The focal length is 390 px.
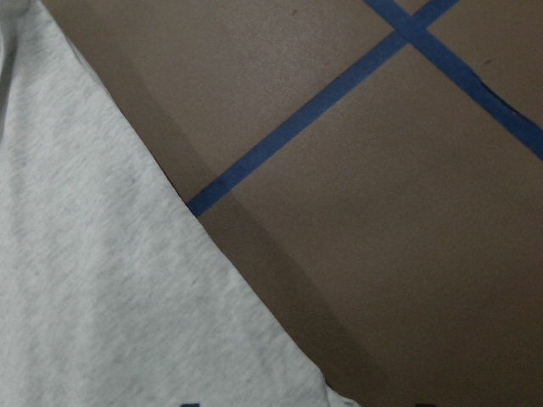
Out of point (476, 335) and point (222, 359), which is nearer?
point (476, 335)

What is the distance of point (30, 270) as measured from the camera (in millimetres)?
219

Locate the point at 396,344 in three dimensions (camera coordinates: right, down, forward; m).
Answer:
(0.052, 0.060, 0.164)

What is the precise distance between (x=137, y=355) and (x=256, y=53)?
0.17m

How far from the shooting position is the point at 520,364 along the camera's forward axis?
5.96 inches

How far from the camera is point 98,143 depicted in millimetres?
223

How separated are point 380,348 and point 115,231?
0.14 meters

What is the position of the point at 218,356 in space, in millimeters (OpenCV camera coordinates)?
(-25, 70, 179)

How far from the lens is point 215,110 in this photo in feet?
0.70

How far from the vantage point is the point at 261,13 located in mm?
219

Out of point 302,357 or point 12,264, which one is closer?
point 302,357

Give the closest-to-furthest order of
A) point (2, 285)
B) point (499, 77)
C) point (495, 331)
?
1. point (495, 331)
2. point (499, 77)
3. point (2, 285)

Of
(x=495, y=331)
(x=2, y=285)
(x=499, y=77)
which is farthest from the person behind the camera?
(x=2, y=285)

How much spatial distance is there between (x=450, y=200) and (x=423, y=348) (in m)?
0.06

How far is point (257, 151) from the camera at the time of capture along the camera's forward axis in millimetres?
201

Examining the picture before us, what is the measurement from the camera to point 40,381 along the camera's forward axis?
0.20m

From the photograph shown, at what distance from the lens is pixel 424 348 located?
0.16 meters

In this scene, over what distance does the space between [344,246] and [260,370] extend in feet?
0.22

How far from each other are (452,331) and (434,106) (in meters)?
0.10

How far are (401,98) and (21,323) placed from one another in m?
0.23

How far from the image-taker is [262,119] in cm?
20.4

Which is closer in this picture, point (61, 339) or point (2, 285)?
point (61, 339)

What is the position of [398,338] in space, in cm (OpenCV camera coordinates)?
(5.3, 5.7, 16.5)
